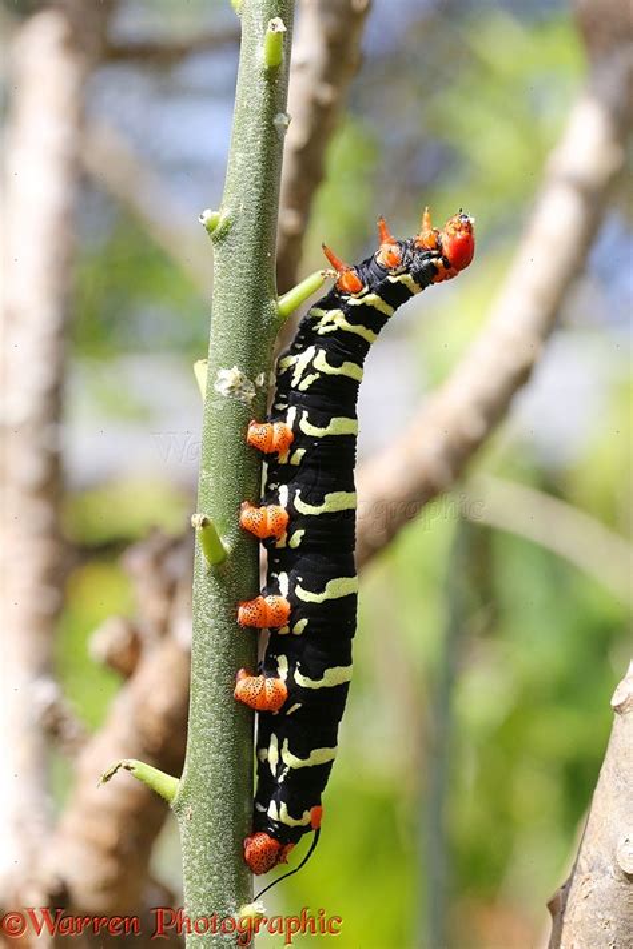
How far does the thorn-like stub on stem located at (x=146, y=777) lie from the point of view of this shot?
0.315 m
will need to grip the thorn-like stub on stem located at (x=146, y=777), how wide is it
0.003 m
